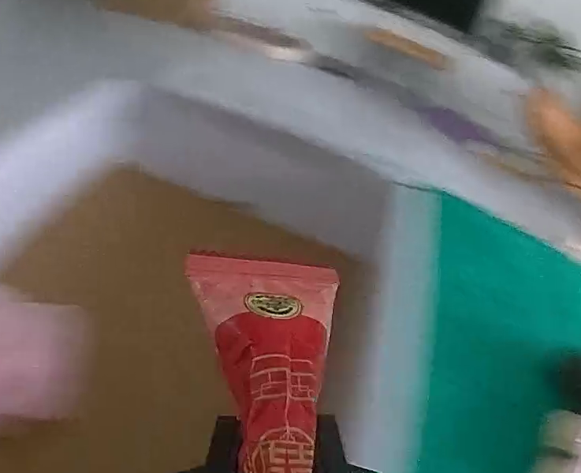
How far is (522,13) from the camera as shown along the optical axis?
2.38 m

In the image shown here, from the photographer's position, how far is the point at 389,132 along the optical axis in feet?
7.18

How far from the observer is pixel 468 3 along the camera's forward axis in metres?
2.45

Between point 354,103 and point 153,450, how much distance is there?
2258 mm

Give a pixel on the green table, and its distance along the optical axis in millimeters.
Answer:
[502, 332], 472 millimeters

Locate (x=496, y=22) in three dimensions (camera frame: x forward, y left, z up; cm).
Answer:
(245.6, -118.4, 127.3)

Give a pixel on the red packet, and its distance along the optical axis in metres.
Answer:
(275, 437), 0.093 metres

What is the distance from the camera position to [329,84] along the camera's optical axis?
95.51 inches

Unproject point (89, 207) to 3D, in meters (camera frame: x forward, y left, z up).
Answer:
(0.406, 0.177, 0.030)

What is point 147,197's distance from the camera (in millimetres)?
440

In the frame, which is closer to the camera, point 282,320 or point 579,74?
point 282,320

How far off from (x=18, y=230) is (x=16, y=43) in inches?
85.55

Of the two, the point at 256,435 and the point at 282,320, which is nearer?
the point at 256,435

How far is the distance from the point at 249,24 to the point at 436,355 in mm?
2692

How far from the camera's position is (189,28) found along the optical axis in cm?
255.4

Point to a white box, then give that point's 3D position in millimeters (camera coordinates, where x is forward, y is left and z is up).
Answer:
(140, 135), at (441, 140, 99)

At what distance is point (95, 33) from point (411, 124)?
1679 millimetres

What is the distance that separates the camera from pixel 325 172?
1.386 ft

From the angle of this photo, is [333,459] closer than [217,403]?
Yes

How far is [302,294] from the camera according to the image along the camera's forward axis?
0.13 metres
